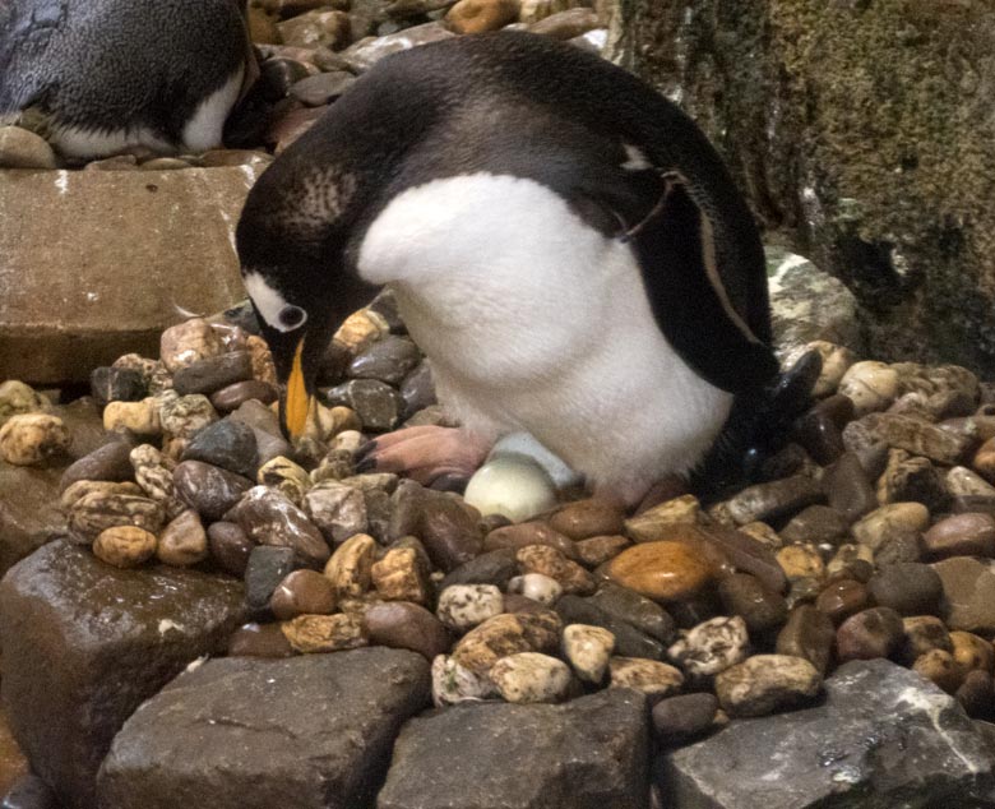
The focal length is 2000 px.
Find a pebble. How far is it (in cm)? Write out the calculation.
Position in the image: (508, 638)
Edges: (453, 655), (560, 623)
Size in the image = sqrt((560 - 453)^2 + (655 - 623)^2) = 112 px
Physical size ≈ 7.2 cm
Distance = focal length * physical size / size in the image = 2000 * 7.2 / 112 = 128.6 cm
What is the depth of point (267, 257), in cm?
136.3
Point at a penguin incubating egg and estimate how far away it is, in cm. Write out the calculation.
Position in the image: (521, 254)
Edges: (283, 155), (773, 361)
Size in the image = sqrt((773 - 283)^2 + (361 - 155)^2) = 532 px
Physical size ≈ 37.4 cm
Distance = focal length * physical size / size in the image = 2000 * 37.4 / 532 = 140.6 cm
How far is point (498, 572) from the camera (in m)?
1.366
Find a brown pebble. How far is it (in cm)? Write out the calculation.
Position in the image: (302, 595)
Edges: (269, 602), (334, 590)
Size in the image = sqrt((334 - 269)^2 + (602 - 590)^2) = 66 px
Physical size ≈ 4.6 cm
Distance = focal length * physical size / size in the image = 2000 * 4.6 / 66 = 139.4 cm
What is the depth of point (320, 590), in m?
1.371
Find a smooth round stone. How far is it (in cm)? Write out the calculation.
Position in the image: (767, 684)
Edges: (716, 693), (820, 675)
Size in the image = sqrt((820 - 716)^2 + (693 - 675)^2) = 106 px
Physical size ≈ 6.5 cm
Distance = focal length * physical size / size in the image = 2000 * 6.5 / 106 = 122.6 cm
